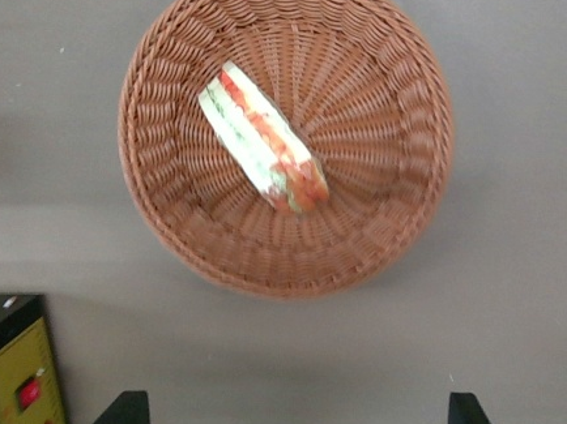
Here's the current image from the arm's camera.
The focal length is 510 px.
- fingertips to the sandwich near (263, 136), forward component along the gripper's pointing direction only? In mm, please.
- 253 mm.
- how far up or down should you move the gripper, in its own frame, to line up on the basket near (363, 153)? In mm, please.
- Up: 78 mm.
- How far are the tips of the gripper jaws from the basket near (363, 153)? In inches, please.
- 14 in.
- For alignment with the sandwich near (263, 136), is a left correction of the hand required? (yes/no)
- Yes.
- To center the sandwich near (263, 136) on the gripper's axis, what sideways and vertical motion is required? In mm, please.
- Left: 47 mm, up: 92 mm.
